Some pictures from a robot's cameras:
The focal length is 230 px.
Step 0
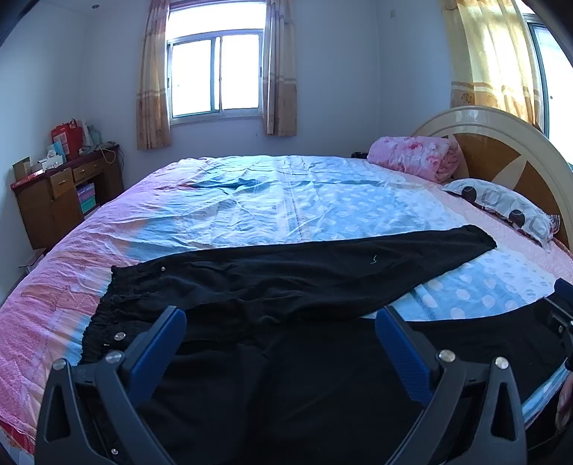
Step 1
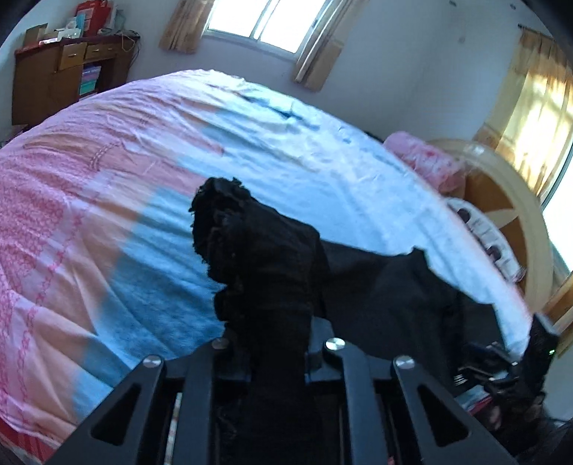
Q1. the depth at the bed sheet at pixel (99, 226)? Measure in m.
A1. 0.14 metres.

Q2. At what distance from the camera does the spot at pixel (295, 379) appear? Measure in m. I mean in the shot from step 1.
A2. 0.08 metres.

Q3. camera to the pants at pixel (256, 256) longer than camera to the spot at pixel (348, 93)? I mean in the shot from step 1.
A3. No.

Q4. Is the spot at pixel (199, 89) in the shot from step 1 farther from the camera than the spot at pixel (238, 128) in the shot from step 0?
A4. No.

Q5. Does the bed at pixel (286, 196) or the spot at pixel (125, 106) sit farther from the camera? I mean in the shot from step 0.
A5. The spot at pixel (125, 106).

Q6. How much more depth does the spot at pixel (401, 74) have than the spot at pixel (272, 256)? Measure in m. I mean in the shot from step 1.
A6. 1.66 metres.

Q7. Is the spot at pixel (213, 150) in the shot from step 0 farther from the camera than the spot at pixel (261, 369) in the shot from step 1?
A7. Yes.

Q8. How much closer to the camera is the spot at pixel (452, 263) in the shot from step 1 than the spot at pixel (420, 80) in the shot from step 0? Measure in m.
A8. 0.97 metres.

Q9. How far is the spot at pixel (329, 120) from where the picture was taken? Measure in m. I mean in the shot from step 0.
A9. 2.07 metres.

